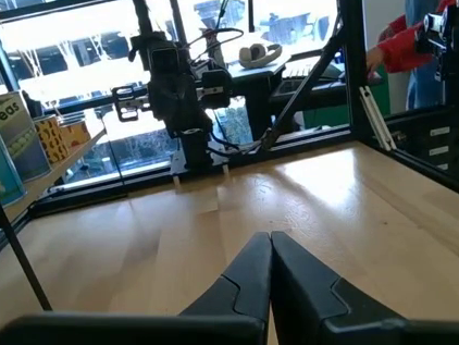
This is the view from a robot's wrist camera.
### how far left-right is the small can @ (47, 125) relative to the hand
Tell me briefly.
Best guess: 26.0 cm to the left.

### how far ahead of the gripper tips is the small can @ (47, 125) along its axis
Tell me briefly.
36.6 cm from the fingertips.

